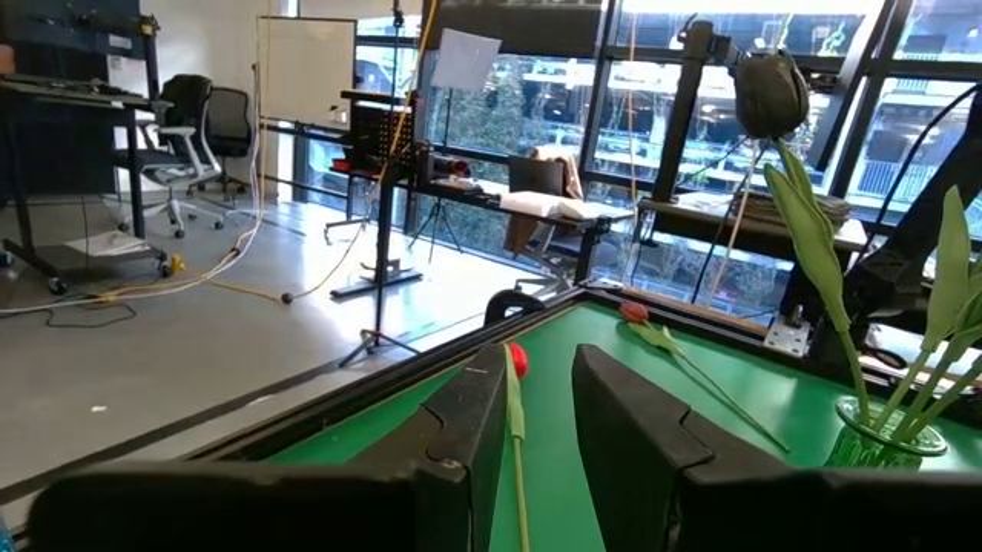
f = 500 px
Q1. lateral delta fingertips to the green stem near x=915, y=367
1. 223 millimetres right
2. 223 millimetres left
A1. 1

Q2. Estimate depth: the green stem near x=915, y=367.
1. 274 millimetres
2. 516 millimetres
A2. 1

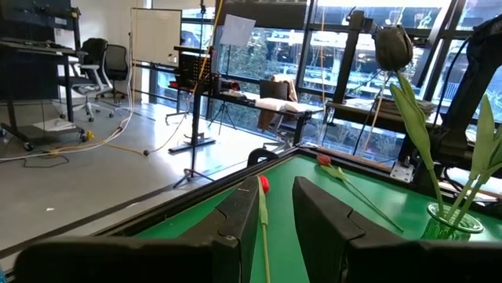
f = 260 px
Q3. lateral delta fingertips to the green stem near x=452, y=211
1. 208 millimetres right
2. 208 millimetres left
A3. 1

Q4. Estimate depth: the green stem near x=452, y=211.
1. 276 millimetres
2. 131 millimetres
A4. 1

